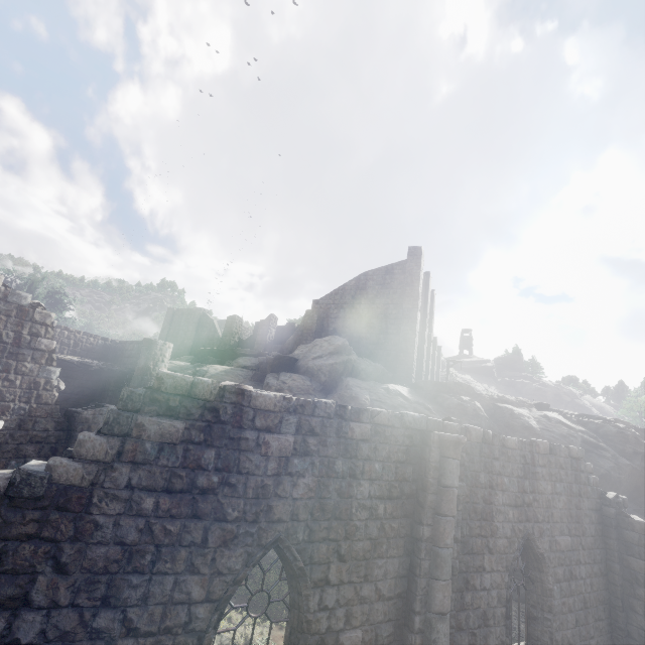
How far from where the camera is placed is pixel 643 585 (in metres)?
11.0

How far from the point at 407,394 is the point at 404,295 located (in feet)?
34.8

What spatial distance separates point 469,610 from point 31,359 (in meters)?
16.1

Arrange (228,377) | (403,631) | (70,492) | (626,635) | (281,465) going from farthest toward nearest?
(228,377) → (626,635) → (403,631) → (281,465) → (70,492)

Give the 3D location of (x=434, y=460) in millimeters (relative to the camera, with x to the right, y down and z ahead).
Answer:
(2845, 3482, 8164)

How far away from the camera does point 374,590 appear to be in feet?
23.6

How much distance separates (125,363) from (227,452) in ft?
63.8

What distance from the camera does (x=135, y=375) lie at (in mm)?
19938

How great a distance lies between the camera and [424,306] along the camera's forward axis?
32.4 meters

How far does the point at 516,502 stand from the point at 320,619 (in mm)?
6946

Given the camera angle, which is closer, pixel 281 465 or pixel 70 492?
pixel 70 492

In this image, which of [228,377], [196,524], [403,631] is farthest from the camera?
[228,377]

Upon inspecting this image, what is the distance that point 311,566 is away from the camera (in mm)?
6570

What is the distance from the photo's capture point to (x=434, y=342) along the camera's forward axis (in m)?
40.1

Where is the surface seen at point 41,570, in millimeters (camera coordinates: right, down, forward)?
(-4120, 3647, 4734)

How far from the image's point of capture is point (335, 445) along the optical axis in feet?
23.9

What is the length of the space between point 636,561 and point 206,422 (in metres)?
15.6

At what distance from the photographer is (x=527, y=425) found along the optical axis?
64.5 feet

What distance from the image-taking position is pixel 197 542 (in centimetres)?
569

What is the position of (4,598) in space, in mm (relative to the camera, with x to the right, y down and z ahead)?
(-4441, 3849, 4504)

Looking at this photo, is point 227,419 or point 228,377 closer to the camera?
point 227,419

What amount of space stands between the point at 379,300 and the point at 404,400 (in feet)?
38.5

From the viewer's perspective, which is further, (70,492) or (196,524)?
(196,524)
